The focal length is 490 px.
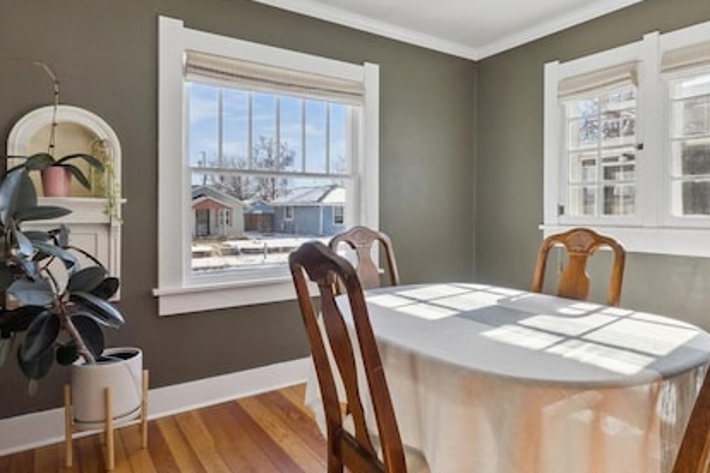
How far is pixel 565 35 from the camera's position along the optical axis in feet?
11.0

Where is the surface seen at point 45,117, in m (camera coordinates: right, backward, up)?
(-1.49, -2.65, 0.59)

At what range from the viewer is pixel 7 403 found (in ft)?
8.76

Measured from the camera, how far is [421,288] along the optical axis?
2.29 m

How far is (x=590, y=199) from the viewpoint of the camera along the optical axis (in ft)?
10.6

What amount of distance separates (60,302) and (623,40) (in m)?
3.39

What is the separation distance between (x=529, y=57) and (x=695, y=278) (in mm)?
2044

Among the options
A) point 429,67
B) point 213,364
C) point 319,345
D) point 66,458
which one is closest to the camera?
point 319,345

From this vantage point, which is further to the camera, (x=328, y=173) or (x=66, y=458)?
(x=328, y=173)

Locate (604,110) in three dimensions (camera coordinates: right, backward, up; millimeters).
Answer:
(1714, -3116, 865)

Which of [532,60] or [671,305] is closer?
[671,305]

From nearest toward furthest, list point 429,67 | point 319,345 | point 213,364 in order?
point 319,345 < point 213,364 < point 429,67

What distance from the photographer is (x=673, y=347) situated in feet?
4.10

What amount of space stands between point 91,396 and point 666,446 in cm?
233

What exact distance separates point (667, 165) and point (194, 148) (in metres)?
2.87

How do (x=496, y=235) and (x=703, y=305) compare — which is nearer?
(x=703, y=305)

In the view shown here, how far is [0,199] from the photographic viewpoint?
2128 mm

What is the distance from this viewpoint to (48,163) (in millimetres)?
2376

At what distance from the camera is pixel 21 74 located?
2.63 metres

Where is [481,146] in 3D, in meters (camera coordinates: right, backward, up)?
(1.11, -4.13, 0.79)

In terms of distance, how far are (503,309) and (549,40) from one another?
2566mm

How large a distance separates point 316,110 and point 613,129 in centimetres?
204

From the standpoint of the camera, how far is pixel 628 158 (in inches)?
117
